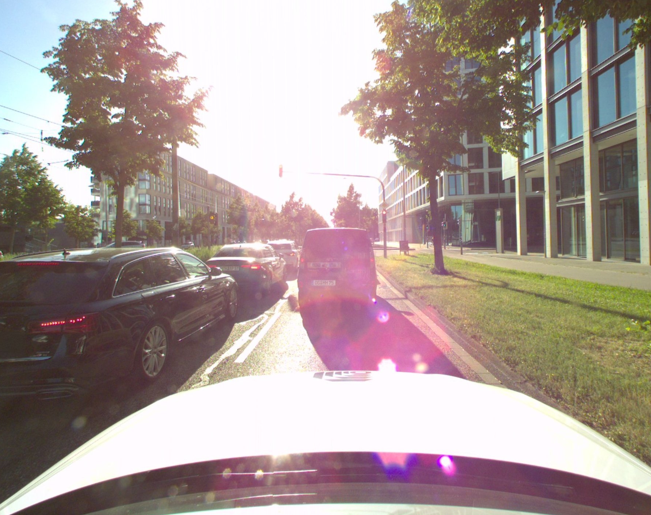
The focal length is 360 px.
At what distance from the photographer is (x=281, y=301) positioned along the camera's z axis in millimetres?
8808

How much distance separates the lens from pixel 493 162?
46.3m

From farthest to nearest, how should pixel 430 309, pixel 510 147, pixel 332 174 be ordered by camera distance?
pixel 332 174
pixel 510 147
pixel 430 309

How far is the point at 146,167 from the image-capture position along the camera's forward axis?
49.5 feet

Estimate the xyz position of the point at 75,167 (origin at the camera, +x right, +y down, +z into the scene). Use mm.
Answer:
(-9086, -3256, 13155)

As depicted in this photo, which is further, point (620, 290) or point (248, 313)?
point (620, 290)

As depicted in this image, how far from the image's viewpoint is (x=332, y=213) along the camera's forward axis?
69241 millimetres

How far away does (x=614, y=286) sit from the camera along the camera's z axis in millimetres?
10258

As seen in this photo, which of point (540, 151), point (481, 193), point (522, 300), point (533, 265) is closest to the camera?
point (522, 300)

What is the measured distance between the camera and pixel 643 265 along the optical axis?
15.8 metres

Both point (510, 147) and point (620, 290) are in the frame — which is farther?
point (510, 147)

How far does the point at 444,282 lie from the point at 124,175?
1262cm

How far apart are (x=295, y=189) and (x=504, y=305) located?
213 ft

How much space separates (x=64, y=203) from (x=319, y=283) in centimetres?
2457

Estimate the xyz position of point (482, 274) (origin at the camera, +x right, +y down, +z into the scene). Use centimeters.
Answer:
(596, 61, 1329)

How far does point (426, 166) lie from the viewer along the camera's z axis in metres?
13.1

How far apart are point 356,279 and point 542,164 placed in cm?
2510

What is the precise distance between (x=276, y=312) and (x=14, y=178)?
1632 inches

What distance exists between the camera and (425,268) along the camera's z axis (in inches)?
600

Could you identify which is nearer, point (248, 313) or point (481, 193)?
point (248, 313)

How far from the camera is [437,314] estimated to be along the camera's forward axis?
21.4 ft

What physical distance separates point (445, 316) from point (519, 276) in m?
8.55

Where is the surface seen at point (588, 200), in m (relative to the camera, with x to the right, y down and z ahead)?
(15.41, -3.30, 20.08)
